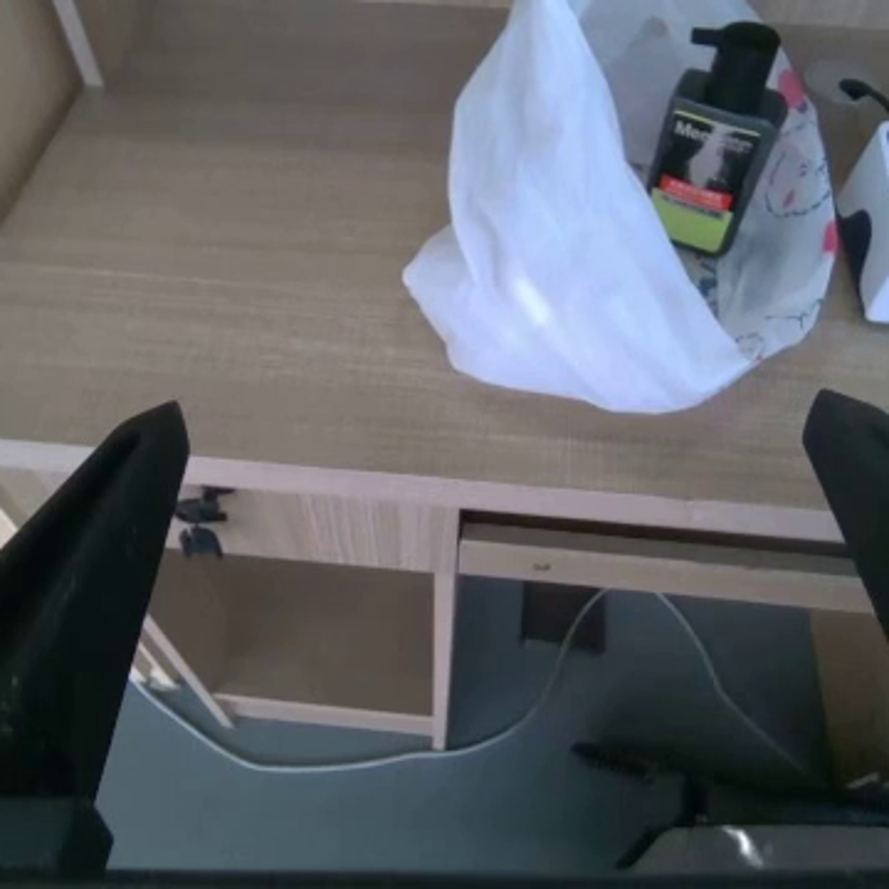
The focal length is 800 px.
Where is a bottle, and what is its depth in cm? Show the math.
Pixel: (727, 109)
Opposite edges: (667, 117), (769, 150)
Apparent size = √((769 - 667)² + (150 - 117)²) = 107 px
Real size ≈ 5.7 cm
Distance from the camera = focal length × real size / apparent size = 800 × 5.7 / 107 = 42.6 cm
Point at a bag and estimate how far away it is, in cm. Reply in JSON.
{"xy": [569, 307], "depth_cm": 39.3}
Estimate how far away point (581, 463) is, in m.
0.424
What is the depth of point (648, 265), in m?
0.380
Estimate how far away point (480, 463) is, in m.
0.422
